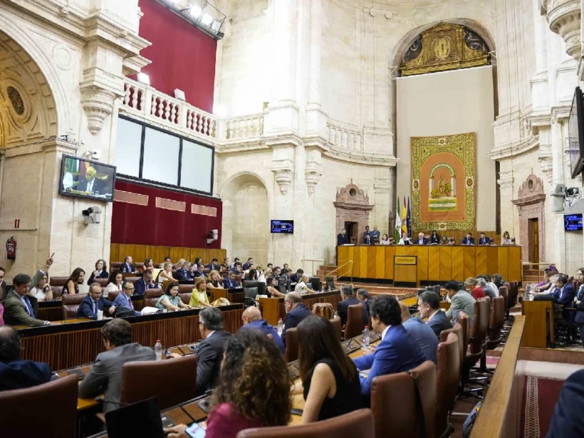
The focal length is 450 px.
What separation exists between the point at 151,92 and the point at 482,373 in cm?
1109

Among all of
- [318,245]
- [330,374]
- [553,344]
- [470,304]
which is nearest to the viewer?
[330,374]

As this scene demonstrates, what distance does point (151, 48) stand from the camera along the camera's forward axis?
13.3 m

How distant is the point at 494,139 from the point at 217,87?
32.6ft

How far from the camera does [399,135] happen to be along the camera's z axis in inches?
684

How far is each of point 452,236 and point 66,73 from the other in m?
13.2

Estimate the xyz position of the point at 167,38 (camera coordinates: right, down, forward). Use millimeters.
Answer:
(-3814, -5503, 13753)

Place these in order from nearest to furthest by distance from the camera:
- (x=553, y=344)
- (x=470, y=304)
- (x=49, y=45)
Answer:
(x=470, y=304), (x=553, y=344), (x=49, y=45)

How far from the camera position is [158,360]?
2600 millimetres

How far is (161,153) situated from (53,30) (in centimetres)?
508

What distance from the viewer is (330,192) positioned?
615 inches

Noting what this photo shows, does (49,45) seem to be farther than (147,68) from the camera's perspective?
No

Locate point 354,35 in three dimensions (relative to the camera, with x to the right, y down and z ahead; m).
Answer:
(2.38, -6.99, 17.10)

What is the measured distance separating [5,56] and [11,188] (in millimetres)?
2517

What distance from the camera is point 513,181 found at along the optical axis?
14.7 m

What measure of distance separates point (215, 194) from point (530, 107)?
1041 cm

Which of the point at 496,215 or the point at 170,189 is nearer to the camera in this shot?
the point at 170,189

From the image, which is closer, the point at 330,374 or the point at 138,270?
the point at 330,374

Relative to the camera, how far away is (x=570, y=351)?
21.1 ft

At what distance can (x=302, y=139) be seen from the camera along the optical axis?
14.4 metres

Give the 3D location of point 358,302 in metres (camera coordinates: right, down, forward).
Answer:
(0.99, 1.24, 6.68)

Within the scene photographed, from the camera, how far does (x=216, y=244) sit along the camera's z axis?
14994 mm

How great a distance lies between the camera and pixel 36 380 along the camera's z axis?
2.36m
